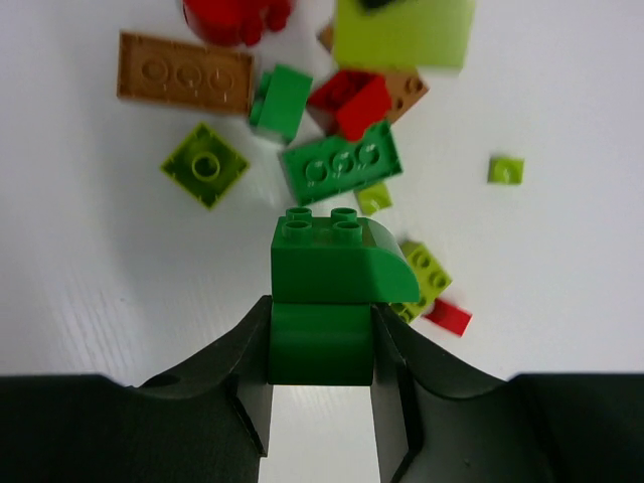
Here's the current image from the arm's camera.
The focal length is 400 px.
Operator: Could you tell me whether the green brick at (204,165) would fit into a gap 60 mm wide?
[a] Yes
[b] No
Robot: a
Operator: What distance separates the red rounded lego at (224,22) from the camera?
[a] 180 mm
[b] 90 mm
[c] 127 mm
Robot: a
Operator: What depth would a depth sensor at the camera report for the green brick at (204,165)?
[a] 196 mm
[b] 58 mm
[c] 107 mm
Robot: a
